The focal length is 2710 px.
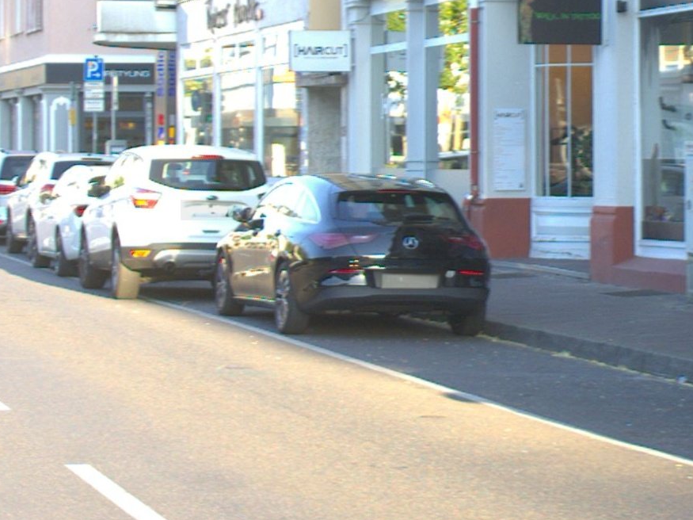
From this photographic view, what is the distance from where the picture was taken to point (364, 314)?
2387 centimetres

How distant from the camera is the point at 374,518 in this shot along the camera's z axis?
1183 cm

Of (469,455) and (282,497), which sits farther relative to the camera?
(469,455)

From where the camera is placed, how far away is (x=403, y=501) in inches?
501

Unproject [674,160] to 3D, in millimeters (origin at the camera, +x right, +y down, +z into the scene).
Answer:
(3486, -1044, 28754)

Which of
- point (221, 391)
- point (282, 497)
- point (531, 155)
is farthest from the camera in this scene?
point (531, 155)

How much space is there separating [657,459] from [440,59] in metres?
22.5

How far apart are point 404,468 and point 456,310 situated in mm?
10247

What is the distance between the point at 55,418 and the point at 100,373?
11.2 feet

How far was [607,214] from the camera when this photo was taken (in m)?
32.8

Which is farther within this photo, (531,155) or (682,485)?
(531,155)

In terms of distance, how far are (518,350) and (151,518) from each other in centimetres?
1090

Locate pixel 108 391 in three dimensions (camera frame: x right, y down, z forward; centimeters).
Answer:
(-156, 86, 1791)

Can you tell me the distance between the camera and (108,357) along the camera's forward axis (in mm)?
20819

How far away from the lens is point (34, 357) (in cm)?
2068

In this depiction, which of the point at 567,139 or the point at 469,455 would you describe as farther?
the point at 567,139

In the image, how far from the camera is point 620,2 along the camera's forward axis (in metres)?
28.9

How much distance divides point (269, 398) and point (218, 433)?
239 cm

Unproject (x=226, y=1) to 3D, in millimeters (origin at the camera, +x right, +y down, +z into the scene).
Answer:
(-2252, -4803, 50779)

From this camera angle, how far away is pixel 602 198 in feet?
108

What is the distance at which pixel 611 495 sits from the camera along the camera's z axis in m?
12.8

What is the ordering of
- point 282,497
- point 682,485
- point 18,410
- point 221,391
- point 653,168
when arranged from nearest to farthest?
point 282,497 < point 682,485 < point 18,410 < point 221,391 < point 653,168

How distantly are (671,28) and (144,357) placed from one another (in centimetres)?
973
